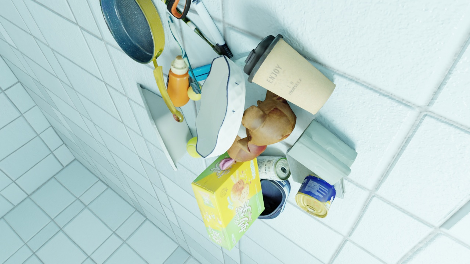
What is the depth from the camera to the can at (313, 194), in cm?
71.4
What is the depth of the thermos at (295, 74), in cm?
55.9
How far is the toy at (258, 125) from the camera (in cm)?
69.2
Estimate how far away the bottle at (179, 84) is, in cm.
84.0
